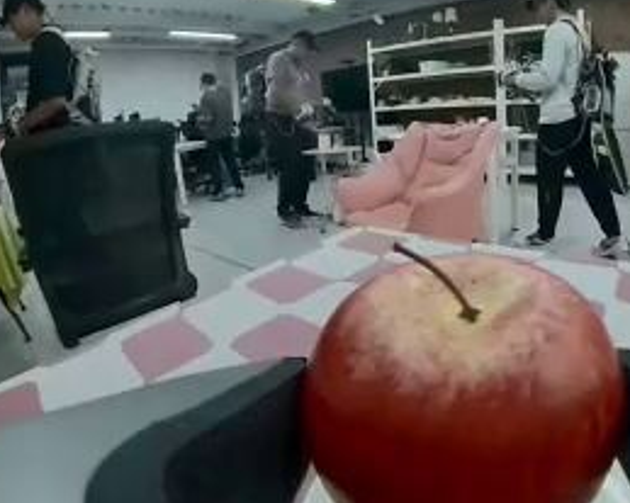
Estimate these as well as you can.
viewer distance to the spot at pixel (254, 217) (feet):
13.0
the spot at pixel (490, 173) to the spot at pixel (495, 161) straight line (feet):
0.3
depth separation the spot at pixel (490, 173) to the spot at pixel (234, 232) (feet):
4.8
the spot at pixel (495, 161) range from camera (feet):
6.7
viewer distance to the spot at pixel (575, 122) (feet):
5.3
